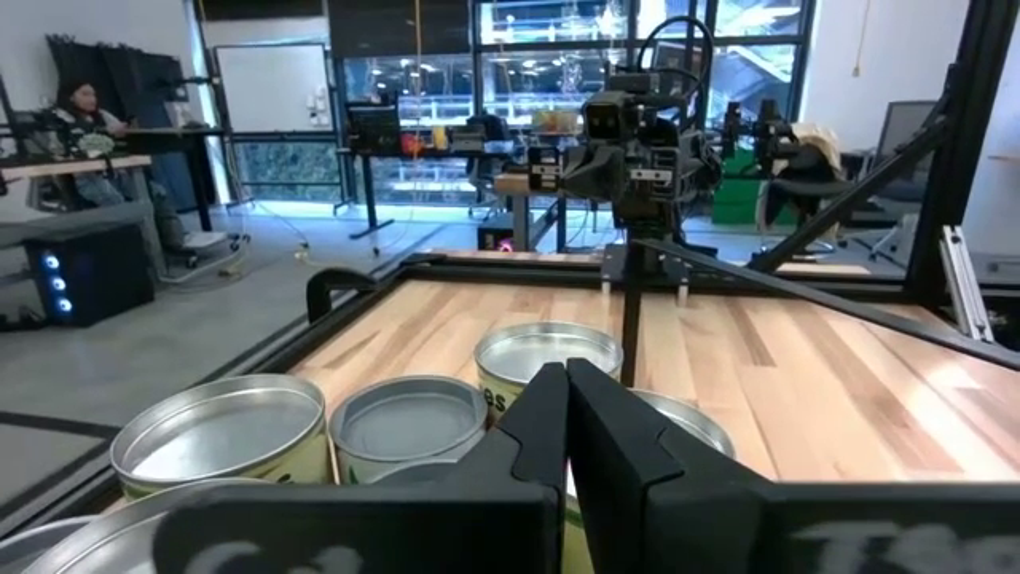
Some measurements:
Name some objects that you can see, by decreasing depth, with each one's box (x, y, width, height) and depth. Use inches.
whiteboard: [217, 45, 115, 87]; 197.4 in
office chair: [467, 110, 45, 112]; 184.2 in
black computer tower: [477, 214, 41, 36]; 114.7 in
black computer tower: [24, 225, 131, 102]; 110.9 in
round metal tin: [475, 322, 148, 97]; 9.8 in
round metal tin: [330, 376, 156, 107]; 8.5 in
round metal tin: [110, 375, 220, 122]; 7.3 in

